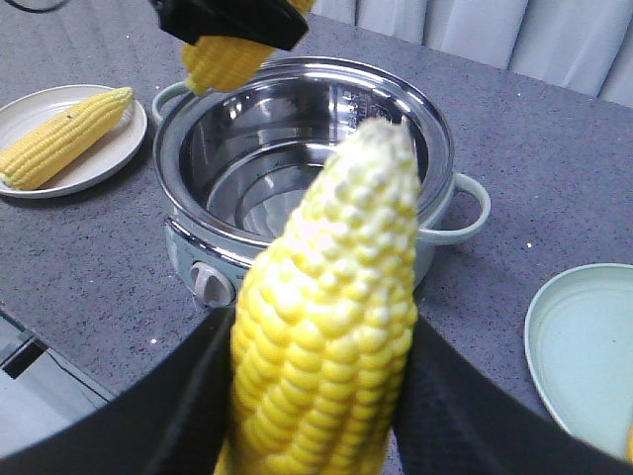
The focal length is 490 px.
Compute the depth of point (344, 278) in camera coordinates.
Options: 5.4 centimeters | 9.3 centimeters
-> 9.3 centimeters
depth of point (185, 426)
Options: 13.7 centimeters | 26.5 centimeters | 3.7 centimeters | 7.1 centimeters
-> 7.1 centimeters
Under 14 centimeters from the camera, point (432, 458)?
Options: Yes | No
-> Yes
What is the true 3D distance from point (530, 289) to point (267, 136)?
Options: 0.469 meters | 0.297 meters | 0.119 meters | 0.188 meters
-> 0.297 meters
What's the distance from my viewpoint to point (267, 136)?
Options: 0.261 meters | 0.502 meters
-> 0.502 meters
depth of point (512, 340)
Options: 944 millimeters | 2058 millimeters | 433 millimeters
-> 433 millimeters
